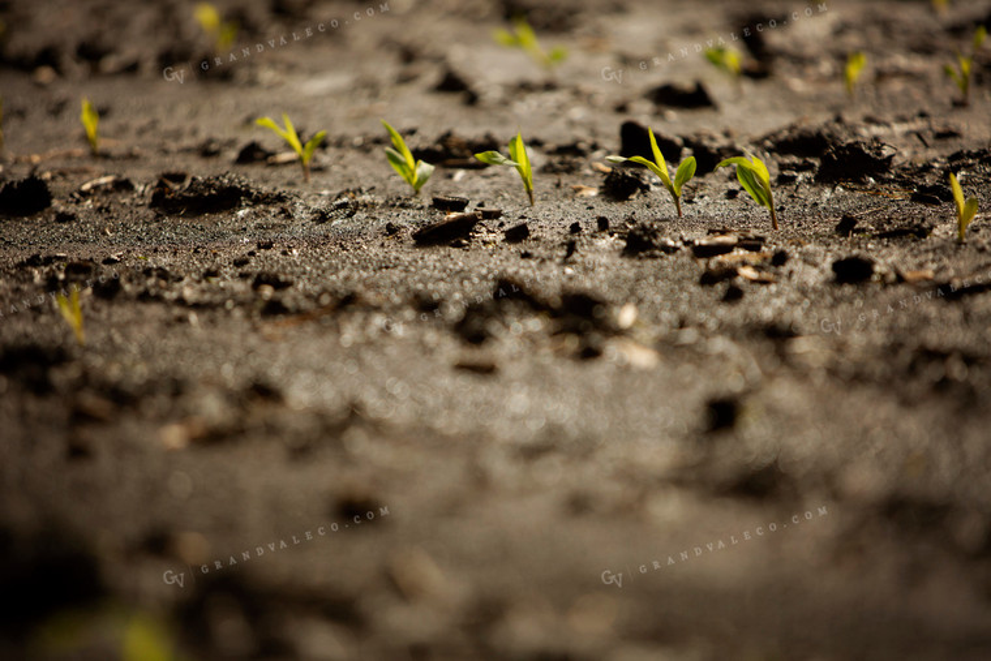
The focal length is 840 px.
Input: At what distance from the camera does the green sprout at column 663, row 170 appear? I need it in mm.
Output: Depth: 653 millimeters.
